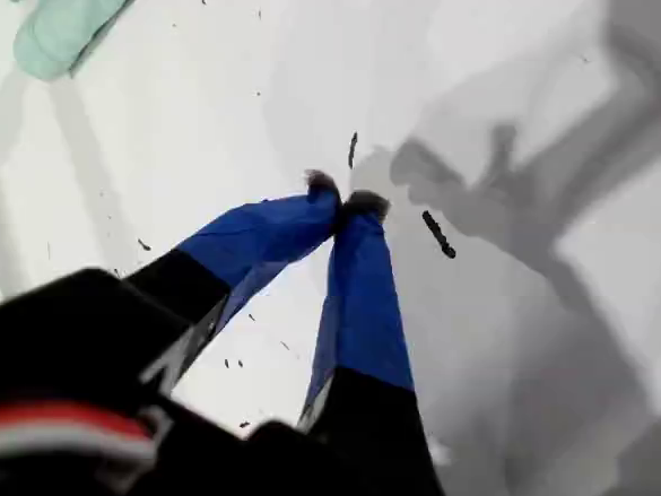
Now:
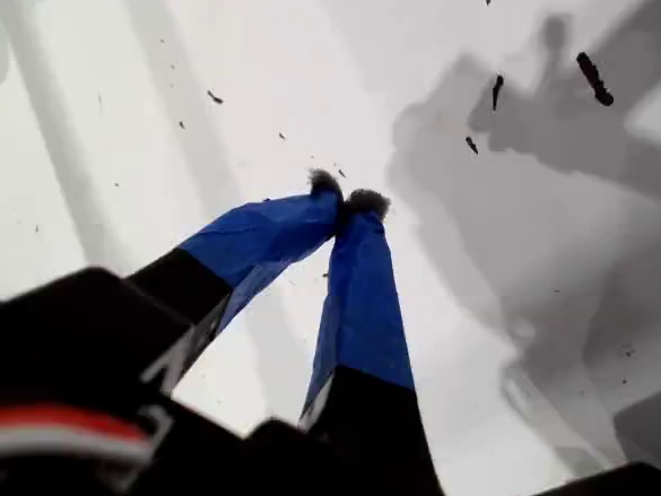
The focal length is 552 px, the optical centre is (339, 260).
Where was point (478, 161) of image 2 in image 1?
hidden
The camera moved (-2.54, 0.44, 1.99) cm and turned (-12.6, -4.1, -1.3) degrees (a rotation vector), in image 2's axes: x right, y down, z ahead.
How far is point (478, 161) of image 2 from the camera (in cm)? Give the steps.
Match in image 1: hidden, so can't triangulate
Depth by eye ≈ 18.3 cm
